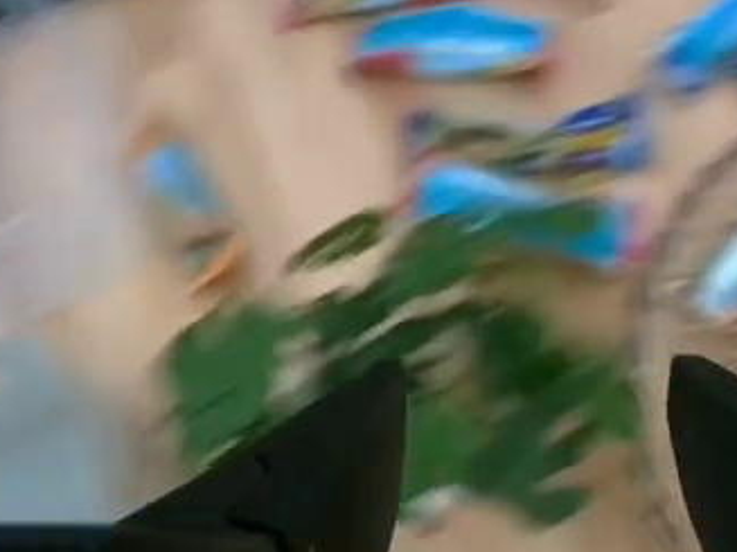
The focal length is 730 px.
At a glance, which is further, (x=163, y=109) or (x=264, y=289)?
(x=163, y=109)

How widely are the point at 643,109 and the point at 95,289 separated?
32.9cm

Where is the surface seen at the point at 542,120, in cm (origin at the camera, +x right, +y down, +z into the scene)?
(10.1, -9.0, 41.2)

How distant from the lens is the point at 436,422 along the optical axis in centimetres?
23.5

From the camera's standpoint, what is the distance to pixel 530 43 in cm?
43.2

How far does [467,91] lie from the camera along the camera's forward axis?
1.434 feet

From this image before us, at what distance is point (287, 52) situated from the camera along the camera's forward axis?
0.50m

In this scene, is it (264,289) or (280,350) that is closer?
(280,350)

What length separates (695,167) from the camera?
1.223 ft

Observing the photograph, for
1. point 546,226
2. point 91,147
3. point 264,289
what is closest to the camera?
point 546,226

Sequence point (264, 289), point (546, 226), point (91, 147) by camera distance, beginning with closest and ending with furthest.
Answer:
point (546, 226), point (264, 289), point (91, 147)

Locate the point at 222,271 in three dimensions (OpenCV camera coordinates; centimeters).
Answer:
(-7.9, -0.3, 42.3)

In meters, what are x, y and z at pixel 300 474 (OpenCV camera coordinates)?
(-0.006, 0.019, 0.070)

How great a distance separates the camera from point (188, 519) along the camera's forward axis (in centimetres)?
6.4

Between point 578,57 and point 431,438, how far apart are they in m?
0.30

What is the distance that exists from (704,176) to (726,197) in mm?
17

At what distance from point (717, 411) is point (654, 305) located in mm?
275

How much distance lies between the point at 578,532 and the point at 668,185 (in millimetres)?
185

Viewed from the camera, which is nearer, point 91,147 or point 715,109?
point 715,109

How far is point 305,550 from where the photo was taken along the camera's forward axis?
0.07 metres

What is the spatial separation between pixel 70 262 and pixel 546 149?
0.28 metres

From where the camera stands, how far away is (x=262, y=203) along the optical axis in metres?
0.44

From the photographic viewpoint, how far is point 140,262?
441 millimetres
